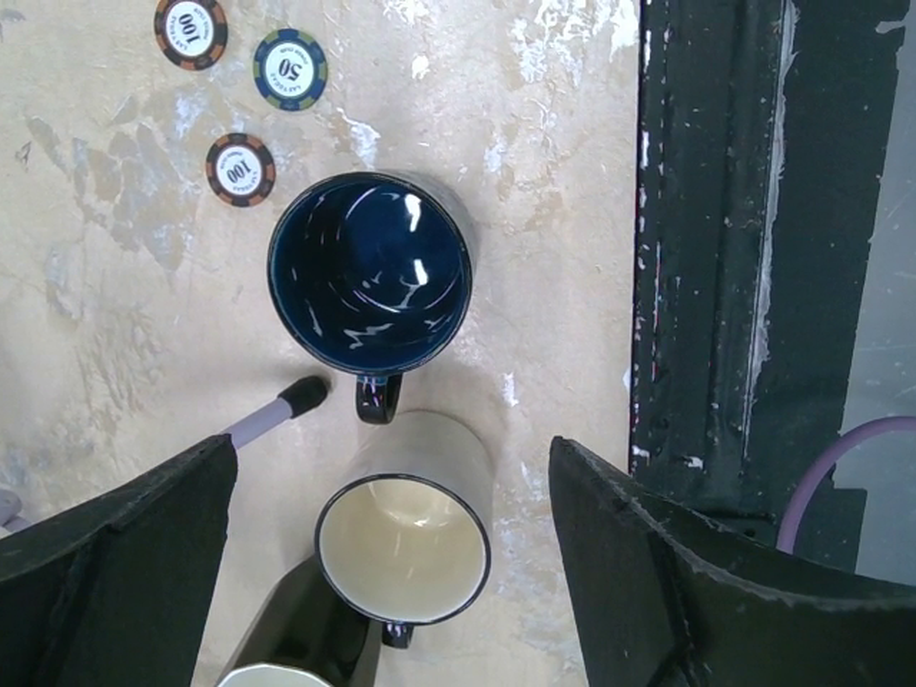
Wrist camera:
1. Going 0.4 m along the direction the fingers point: short of the dark blue mug still? (Y/N)
N
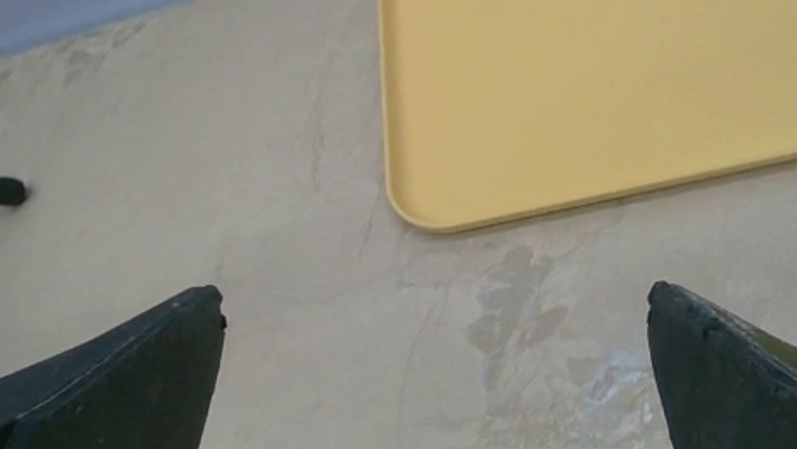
2. Going 0.1 m along the direction the fingers point: short of the yellow tray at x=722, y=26 still? (Y/N)
Y
